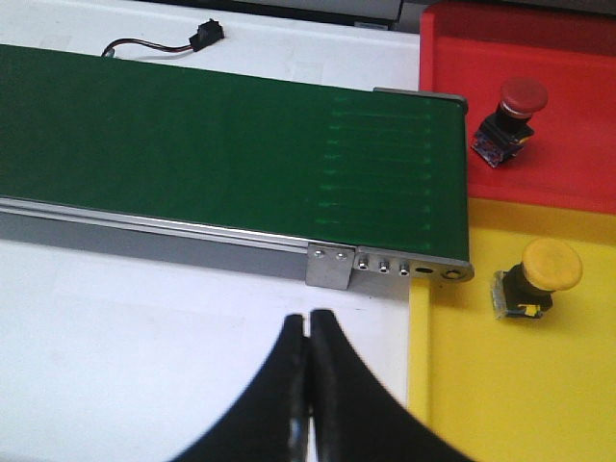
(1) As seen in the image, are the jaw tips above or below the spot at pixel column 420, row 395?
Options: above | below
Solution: above
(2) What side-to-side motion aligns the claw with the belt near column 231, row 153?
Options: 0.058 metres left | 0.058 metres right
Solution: 0.058 metres left
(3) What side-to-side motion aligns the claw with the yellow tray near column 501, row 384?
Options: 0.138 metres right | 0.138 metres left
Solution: 0.138 metres right
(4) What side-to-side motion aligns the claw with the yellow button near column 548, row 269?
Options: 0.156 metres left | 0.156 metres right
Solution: 0.156 metres right
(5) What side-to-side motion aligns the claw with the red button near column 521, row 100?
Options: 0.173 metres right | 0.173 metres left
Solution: 0.173 metres right
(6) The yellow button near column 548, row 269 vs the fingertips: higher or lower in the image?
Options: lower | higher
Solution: higher
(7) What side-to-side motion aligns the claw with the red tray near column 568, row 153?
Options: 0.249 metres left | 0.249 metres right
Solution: 0.249 metres right
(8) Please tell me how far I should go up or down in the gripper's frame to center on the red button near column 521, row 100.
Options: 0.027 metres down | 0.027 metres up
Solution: 0.027 metres up
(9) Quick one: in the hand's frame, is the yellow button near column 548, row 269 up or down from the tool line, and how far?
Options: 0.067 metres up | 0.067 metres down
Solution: 0.067 metres down
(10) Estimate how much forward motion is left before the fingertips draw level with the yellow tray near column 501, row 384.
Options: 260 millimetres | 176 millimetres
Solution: 176 millimetres
